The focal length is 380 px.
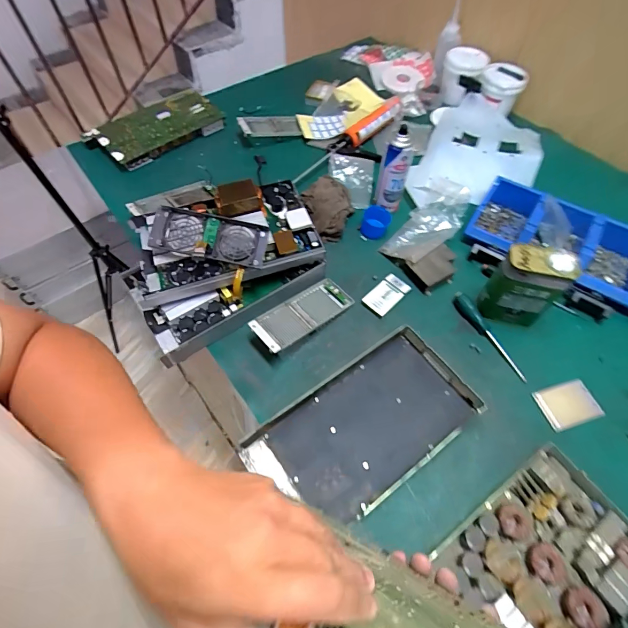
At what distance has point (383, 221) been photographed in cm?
90.5

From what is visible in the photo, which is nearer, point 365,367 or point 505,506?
point 505,506

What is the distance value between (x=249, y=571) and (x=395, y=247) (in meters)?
0.770

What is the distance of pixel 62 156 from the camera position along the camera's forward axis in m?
1.471

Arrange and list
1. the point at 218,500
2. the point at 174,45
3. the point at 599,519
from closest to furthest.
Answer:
the point at 218,500, the point at 599,519, the point at 174,45

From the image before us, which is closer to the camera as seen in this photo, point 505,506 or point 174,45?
point 505,506

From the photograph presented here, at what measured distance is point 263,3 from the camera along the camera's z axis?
1.630 m

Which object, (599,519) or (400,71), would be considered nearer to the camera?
(599,519)

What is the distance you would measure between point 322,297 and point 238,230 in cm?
22.5

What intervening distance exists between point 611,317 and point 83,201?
1747mm

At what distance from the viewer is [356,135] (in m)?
1.090

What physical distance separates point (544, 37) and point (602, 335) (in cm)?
95.7

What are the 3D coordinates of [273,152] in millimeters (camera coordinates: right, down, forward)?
(-120, -480, 1119)

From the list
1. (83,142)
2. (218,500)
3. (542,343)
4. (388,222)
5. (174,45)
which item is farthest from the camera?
(174,45)

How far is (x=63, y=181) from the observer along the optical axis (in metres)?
1.476

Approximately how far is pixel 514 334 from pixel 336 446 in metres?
0.448

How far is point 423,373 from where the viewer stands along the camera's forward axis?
0.746 metres

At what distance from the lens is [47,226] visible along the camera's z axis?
1453mm

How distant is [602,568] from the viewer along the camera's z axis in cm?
56.7

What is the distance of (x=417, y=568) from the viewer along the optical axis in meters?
0.354

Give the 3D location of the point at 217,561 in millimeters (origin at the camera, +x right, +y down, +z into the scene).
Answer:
(-50, 128, 201)

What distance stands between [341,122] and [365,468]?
0.990m

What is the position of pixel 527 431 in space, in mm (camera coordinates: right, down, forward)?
(395, 215, 712)
